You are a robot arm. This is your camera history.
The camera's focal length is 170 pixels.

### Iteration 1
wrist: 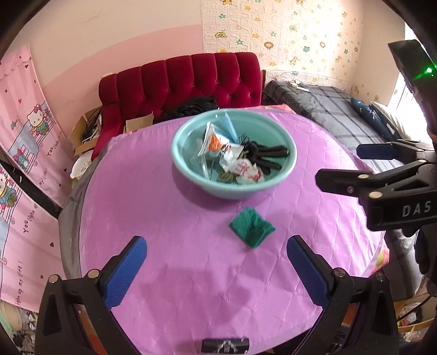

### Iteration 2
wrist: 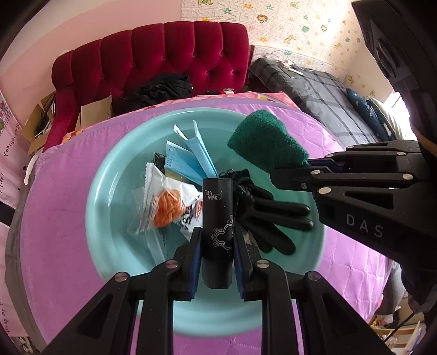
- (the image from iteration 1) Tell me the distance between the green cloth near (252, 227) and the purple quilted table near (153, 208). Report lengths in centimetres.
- approx. 21.8 centimeters
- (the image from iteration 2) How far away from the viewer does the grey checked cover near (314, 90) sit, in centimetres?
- approx. 91.7 centimeters
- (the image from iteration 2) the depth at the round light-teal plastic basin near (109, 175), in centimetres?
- approx. 16.7 centimeters
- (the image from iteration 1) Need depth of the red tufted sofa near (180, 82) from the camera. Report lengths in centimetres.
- approx. 99.0 centimeters
